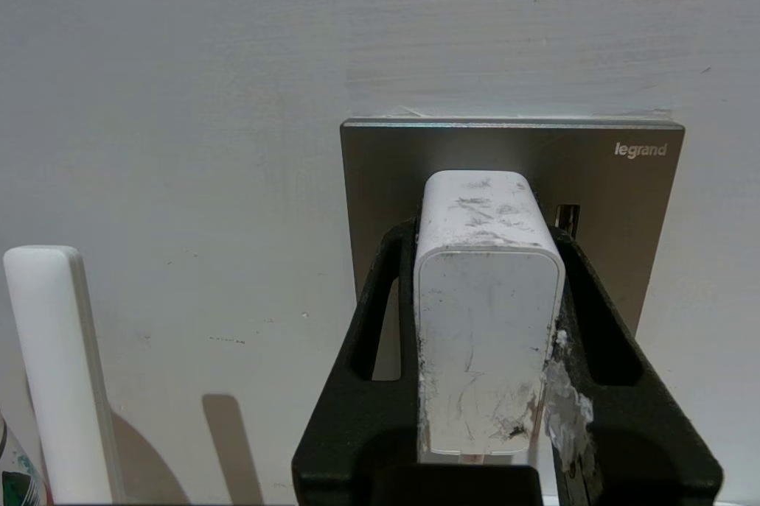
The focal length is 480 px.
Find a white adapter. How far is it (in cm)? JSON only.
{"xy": [488, 312], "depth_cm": 10.1}
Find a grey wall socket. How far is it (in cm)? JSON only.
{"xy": [626, 209], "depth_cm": 13.1}
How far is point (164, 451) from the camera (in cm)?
20.0
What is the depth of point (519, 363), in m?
0.108
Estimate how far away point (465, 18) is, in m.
0.120
